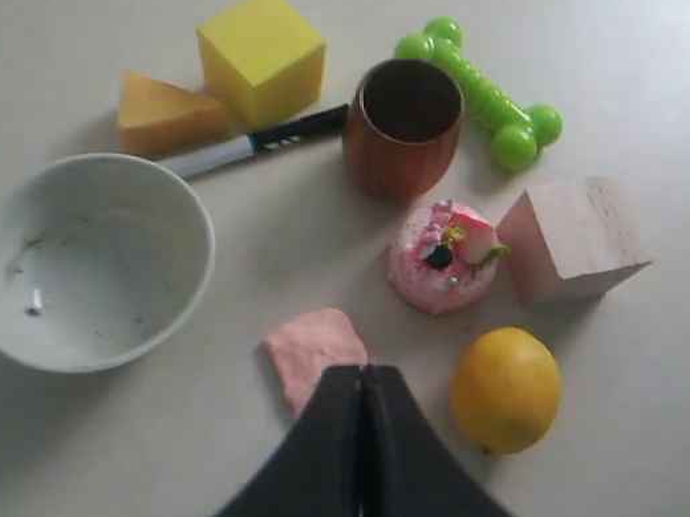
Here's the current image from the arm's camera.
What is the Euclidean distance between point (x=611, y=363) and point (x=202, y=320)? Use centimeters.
25.8 centimeters.
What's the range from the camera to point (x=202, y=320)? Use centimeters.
40.3 centimeters.
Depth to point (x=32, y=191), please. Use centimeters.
37.6 centimeters.
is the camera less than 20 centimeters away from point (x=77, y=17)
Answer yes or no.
No.
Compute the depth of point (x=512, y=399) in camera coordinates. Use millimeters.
342 millimeters.
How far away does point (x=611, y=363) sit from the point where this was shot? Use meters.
0.415 meters.
